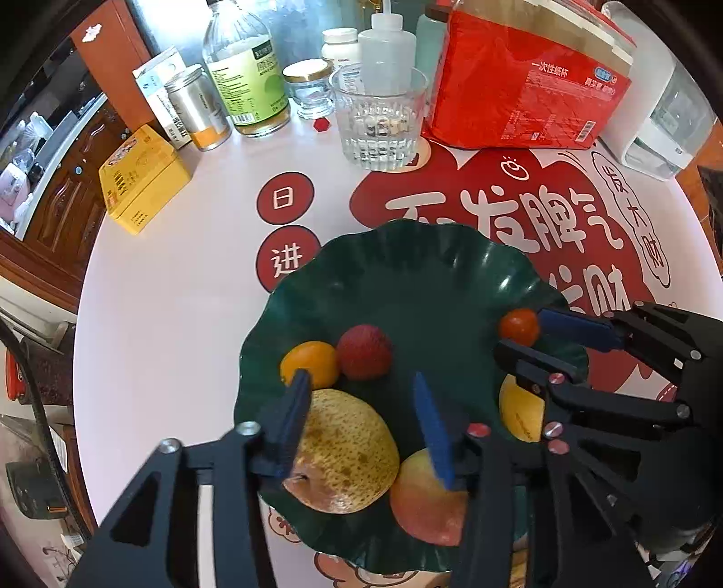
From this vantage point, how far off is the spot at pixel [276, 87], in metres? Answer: 0.221
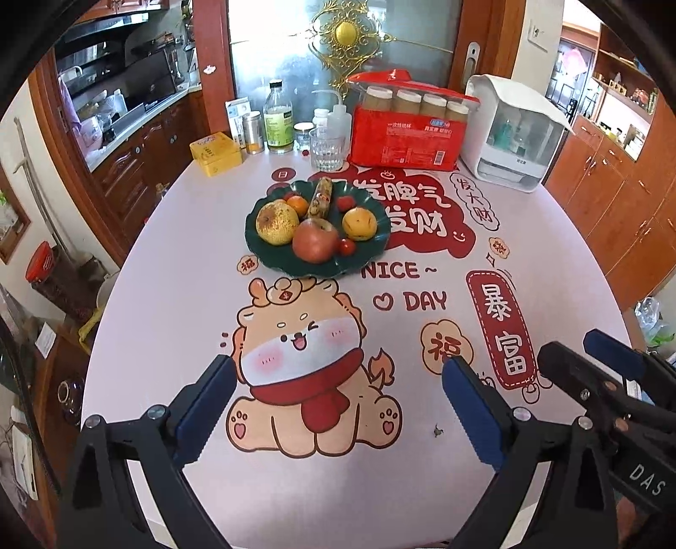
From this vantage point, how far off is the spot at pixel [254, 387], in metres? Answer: 0.290
